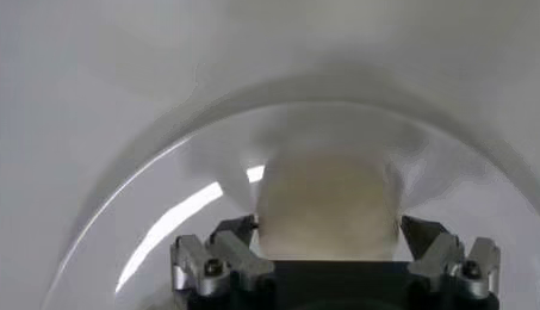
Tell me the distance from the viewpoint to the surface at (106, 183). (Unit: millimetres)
255

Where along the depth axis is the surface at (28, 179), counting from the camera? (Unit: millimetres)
258

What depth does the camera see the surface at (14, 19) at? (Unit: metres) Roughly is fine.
0.26

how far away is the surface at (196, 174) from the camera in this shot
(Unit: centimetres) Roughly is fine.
23

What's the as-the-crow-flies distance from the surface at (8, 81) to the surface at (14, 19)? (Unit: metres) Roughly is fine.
0.04

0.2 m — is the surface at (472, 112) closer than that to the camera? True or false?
False.

